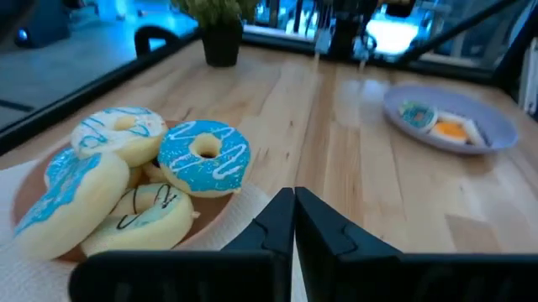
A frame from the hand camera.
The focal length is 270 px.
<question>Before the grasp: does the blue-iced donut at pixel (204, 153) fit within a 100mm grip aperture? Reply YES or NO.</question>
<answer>YES.</answer>
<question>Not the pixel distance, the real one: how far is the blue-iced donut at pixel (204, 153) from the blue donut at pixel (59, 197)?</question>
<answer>111mm.</answer>
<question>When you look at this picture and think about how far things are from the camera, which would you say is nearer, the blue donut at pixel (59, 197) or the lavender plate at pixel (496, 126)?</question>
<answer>The blue donut.</answer>
